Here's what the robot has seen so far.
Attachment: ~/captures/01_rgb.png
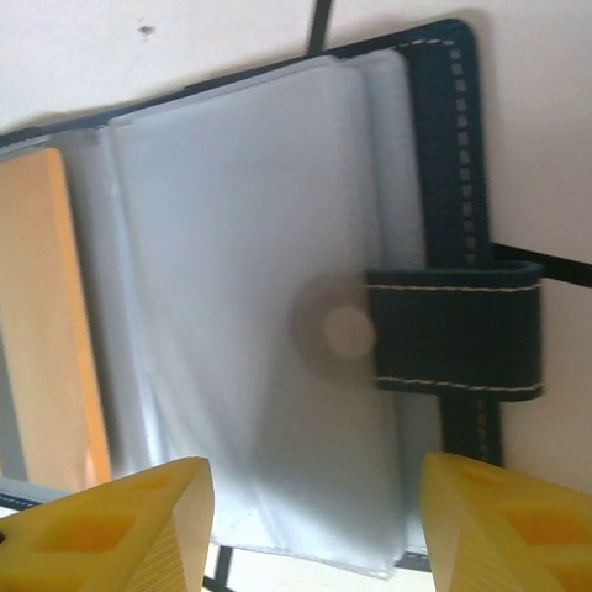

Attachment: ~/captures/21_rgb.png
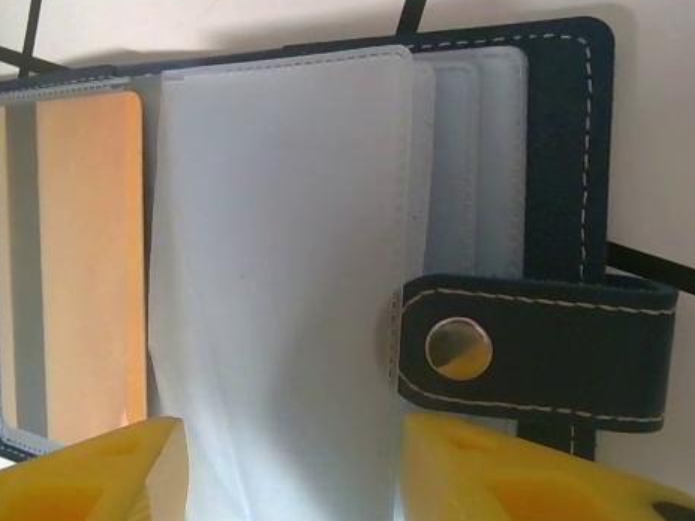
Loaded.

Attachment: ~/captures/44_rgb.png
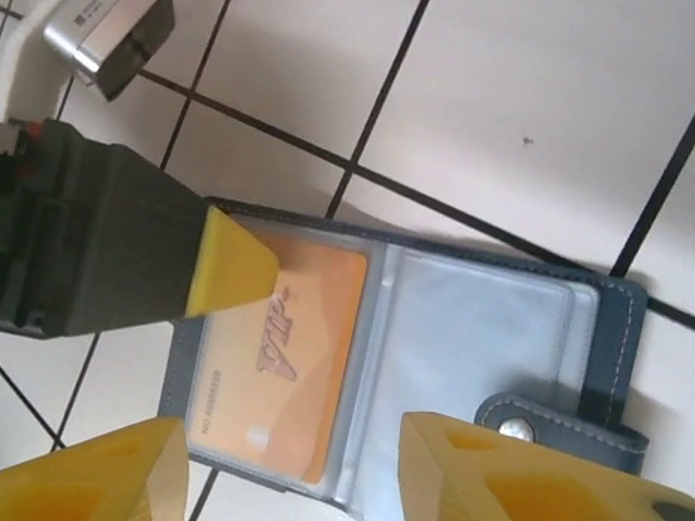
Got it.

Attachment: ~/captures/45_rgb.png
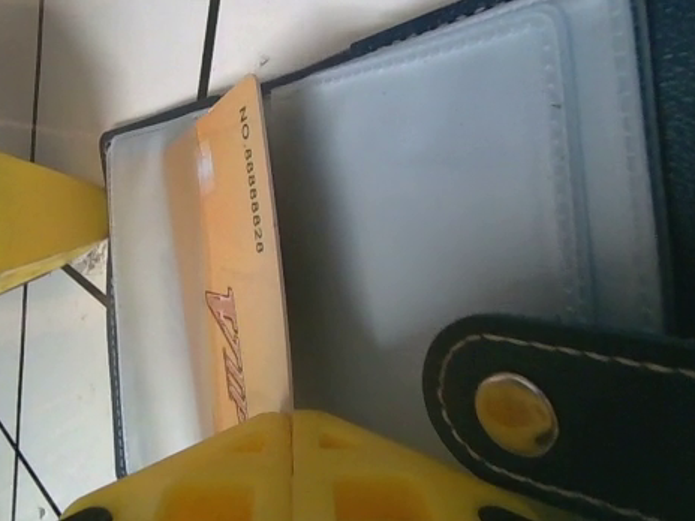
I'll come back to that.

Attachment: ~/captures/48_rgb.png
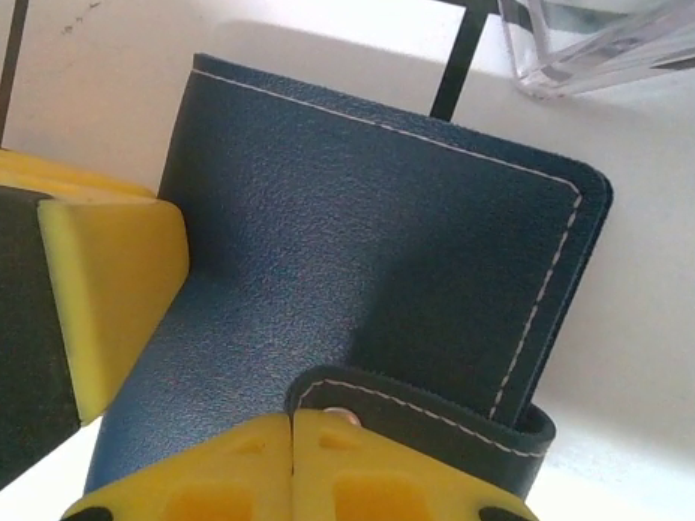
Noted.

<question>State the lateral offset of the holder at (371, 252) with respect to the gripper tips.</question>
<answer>Right: 13 mm</answer>
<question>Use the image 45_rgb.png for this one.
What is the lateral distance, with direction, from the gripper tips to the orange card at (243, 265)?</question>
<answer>Left: 8 mm</answer>
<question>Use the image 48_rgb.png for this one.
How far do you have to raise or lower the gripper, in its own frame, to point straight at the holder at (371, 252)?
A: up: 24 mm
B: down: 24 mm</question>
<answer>A</answer>
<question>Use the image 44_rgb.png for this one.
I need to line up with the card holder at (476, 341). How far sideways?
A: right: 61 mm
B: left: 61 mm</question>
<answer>A</answer>
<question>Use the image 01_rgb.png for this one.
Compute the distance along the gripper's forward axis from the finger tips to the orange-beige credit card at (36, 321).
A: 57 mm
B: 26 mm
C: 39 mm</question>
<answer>C</answer>
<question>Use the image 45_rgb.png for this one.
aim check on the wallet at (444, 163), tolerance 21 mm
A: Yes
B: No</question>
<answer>B</answer>
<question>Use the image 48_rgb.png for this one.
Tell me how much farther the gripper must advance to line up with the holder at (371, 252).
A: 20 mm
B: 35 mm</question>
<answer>A</answer>
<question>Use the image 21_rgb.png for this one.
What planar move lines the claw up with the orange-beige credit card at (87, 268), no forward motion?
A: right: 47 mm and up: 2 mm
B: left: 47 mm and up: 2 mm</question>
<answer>B</answer>
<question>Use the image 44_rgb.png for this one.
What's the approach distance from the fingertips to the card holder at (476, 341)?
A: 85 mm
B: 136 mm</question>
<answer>A</answer>
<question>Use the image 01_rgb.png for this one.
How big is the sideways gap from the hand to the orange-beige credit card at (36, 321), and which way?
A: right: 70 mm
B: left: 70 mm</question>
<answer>B</answer>
